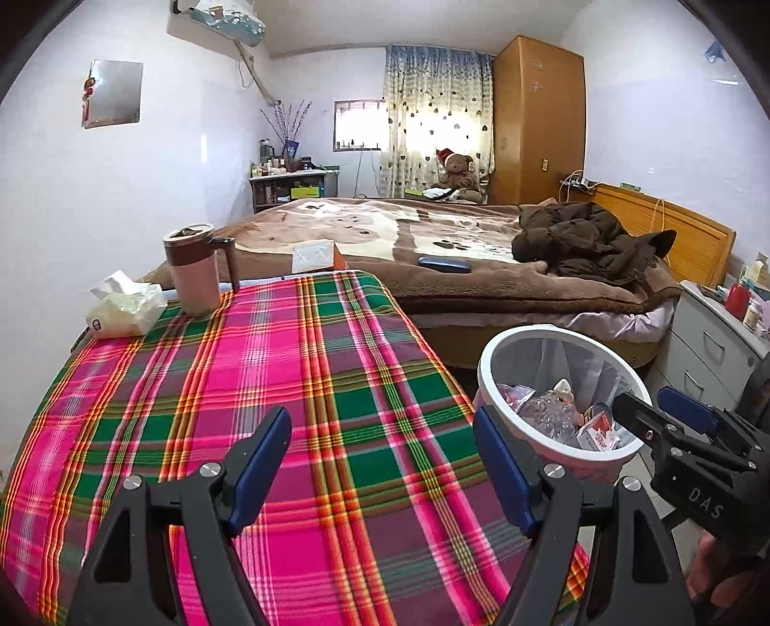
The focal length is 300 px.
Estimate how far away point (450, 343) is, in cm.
69.7
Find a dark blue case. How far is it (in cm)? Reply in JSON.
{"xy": [444, 264], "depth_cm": 77.3}
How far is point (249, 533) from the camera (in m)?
0.15
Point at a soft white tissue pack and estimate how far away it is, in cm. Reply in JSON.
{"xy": [125, 308], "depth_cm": 32.3}
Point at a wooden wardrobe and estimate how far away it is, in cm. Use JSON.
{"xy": [539, 121], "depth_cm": 143.1}
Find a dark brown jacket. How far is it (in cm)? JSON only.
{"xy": [583, 241], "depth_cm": 75.1}
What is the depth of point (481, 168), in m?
2.24
